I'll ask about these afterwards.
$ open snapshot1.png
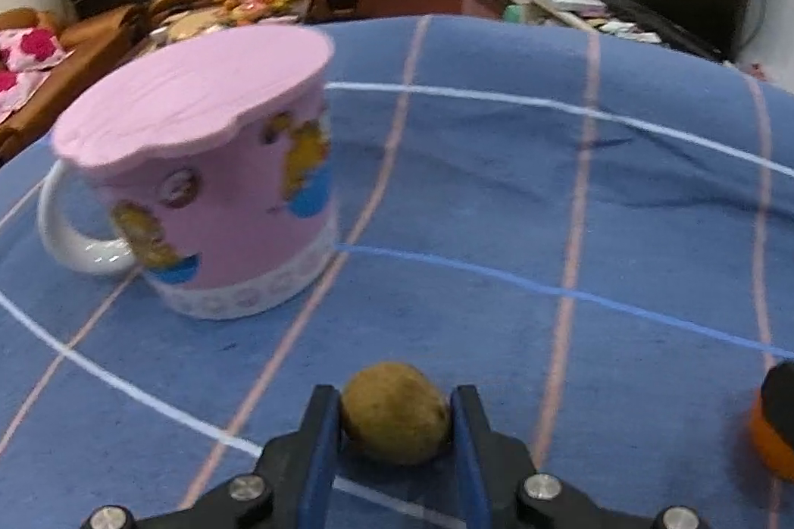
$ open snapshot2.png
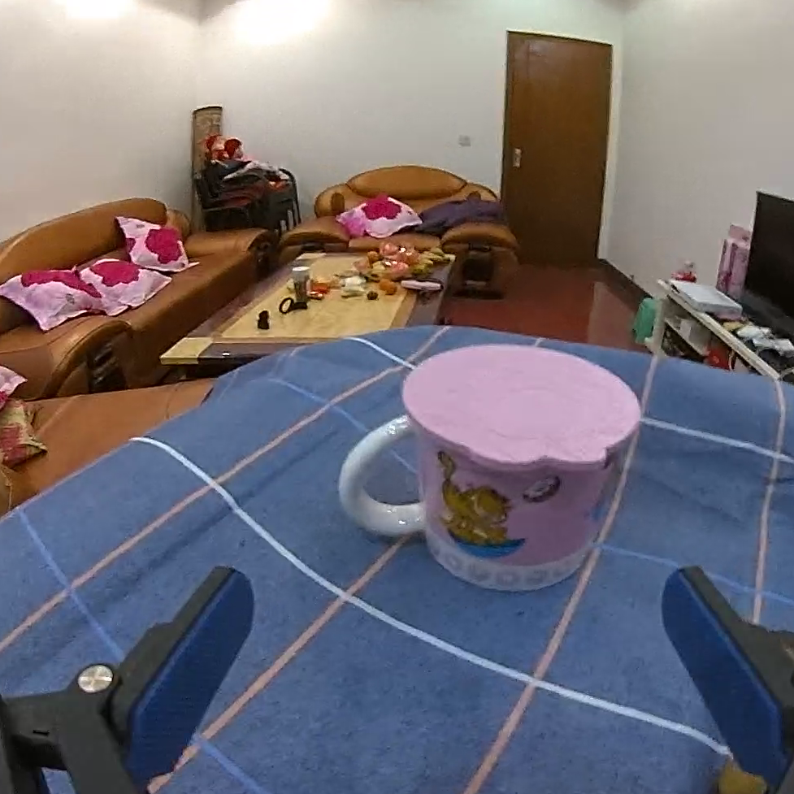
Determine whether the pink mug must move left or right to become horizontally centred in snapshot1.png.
right
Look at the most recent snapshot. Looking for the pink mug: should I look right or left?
right
